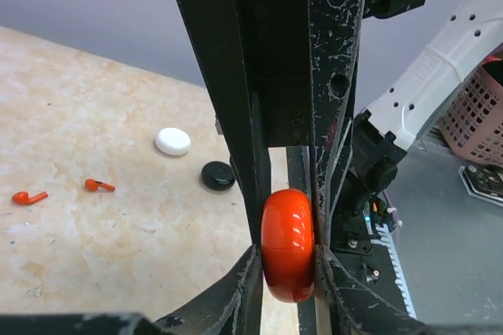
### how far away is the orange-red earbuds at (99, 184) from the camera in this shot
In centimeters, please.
42.2 centimeters.

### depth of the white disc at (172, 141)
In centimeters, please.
50.5 centimeters.

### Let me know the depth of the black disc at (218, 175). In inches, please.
19.4 inches.

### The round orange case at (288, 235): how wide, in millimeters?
21 millimeters.

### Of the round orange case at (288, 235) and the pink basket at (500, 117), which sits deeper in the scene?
The pink basket.

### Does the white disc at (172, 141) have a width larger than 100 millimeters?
Nope.

